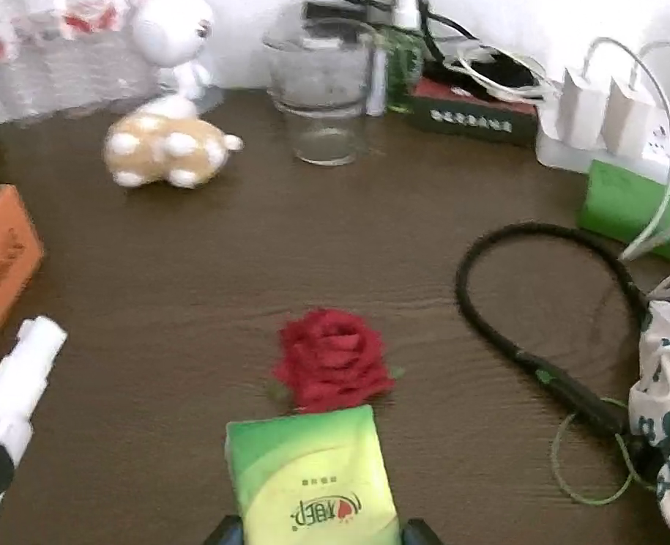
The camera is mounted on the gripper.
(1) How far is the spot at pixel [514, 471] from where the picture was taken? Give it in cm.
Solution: 24.8 cm
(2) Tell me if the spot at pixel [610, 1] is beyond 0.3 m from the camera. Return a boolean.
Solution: true
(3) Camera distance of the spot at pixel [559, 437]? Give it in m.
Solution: 0.260 m
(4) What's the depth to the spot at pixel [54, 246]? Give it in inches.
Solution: 16.1 in
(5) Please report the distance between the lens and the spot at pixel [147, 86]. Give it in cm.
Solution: 57.3 cm
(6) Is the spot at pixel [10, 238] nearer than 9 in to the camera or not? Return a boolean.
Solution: false
